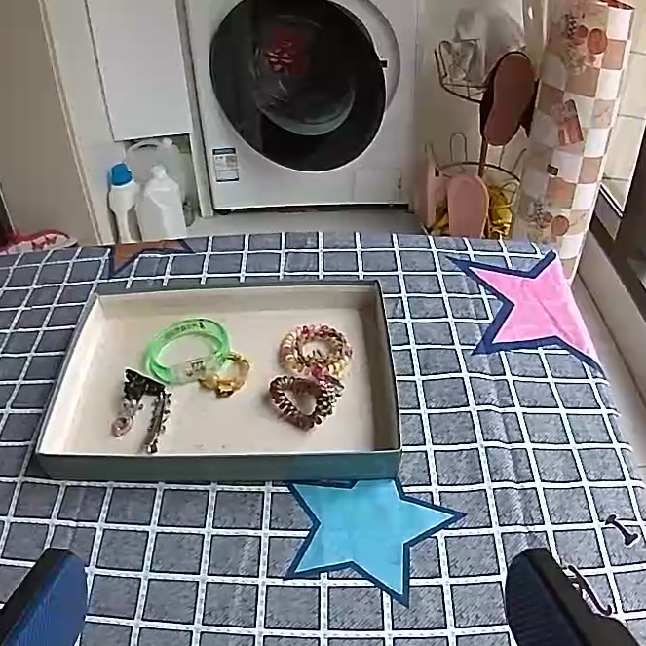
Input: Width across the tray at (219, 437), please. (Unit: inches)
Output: 11.9
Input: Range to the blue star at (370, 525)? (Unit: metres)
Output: 0.433
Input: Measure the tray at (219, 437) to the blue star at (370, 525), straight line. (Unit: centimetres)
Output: 14.5
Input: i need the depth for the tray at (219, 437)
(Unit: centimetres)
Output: 49.1
